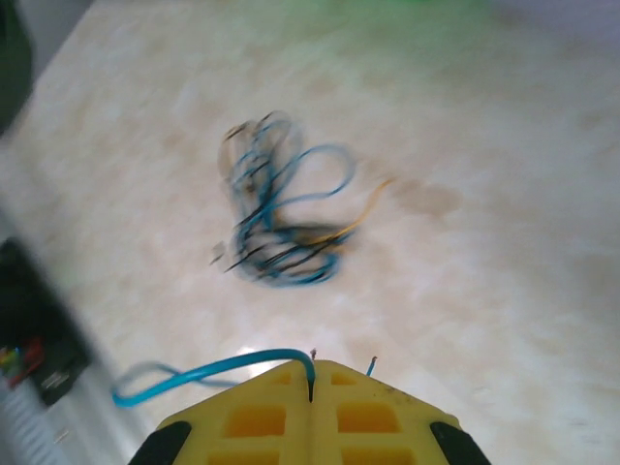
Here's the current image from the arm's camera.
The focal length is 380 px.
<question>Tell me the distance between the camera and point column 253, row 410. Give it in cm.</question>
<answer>7.2 cm.</answer>
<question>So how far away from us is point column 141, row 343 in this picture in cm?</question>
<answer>33.5 cm.</answer>
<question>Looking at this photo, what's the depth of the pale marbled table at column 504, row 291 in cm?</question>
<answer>23.8 cm.</answer>
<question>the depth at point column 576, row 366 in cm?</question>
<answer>21.5 cm.</answer>
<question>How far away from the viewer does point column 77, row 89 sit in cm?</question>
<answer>45.9 cm.</answer>
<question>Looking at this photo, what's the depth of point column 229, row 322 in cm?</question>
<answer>30.7 cm.</answer>
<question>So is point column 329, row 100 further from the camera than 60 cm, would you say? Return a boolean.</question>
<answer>False</answer>
